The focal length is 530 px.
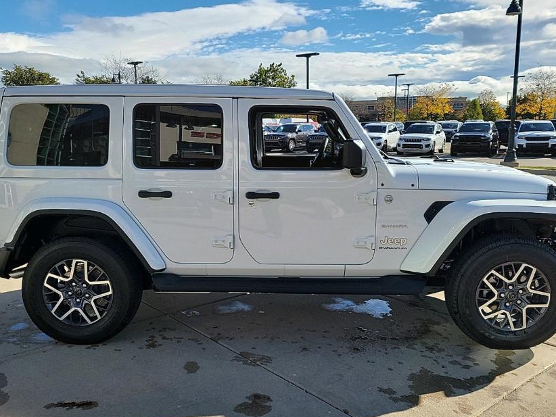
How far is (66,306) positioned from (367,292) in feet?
7.78

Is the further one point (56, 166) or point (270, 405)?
point (56, 166)

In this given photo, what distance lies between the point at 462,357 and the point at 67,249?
3108mm

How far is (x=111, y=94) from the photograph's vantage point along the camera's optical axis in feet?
13.3

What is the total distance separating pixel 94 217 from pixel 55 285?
61cm

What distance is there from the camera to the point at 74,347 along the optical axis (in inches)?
162

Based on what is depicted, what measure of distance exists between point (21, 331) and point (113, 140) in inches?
72.5

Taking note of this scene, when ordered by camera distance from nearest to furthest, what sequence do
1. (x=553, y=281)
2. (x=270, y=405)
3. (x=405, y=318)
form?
(x=270, y=405) → (x=553, y=281) → (x=405, y=318)

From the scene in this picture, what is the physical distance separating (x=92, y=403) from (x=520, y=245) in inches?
124

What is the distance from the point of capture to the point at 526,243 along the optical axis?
3896 millimetres

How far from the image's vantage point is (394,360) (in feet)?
12.7

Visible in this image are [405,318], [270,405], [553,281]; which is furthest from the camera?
[405,318]

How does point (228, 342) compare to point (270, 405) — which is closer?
point (270, 405)

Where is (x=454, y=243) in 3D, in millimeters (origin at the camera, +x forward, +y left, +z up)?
(3910, -1303, -260)

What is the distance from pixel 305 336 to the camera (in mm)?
4349

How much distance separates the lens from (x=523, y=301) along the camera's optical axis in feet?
13.0

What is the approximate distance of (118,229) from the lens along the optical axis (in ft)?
13.1

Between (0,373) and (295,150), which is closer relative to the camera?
(0,373)

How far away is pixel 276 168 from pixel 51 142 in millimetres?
1765

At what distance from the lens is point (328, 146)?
14.6 ft

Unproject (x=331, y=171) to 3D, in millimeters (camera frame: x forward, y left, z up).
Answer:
(3992, -398, 279)

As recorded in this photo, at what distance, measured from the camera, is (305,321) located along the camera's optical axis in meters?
4.69

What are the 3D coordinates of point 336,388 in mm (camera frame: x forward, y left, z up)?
(3450, -385, -1184)
